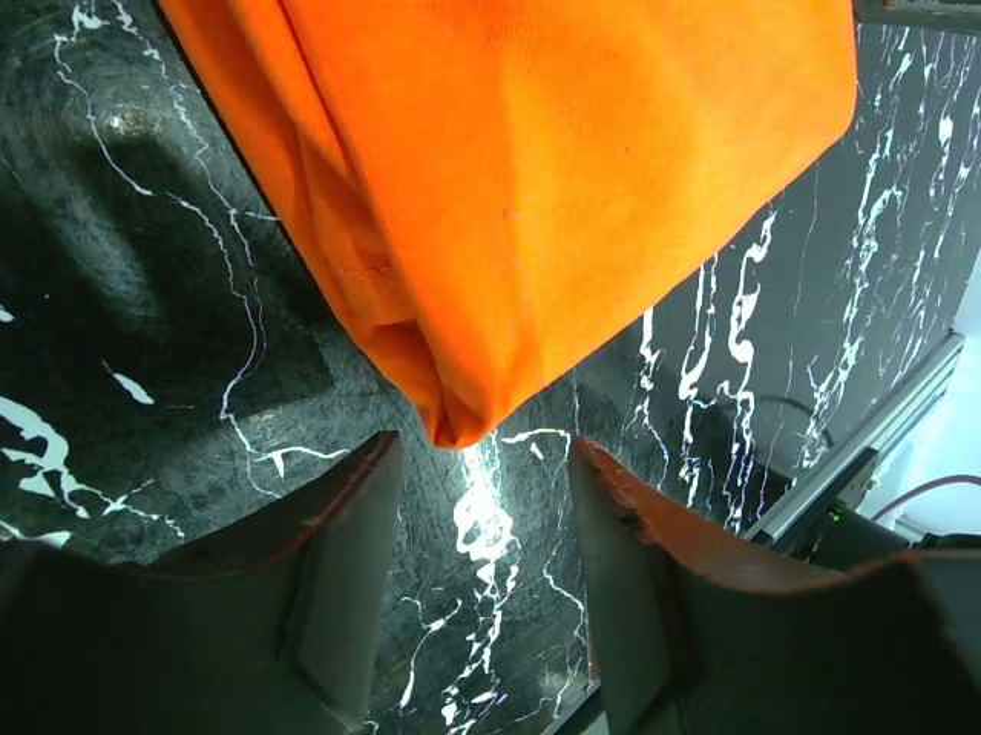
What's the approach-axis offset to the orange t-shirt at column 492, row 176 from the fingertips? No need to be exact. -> 1 inch
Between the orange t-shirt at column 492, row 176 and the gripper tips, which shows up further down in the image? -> the gripper tips
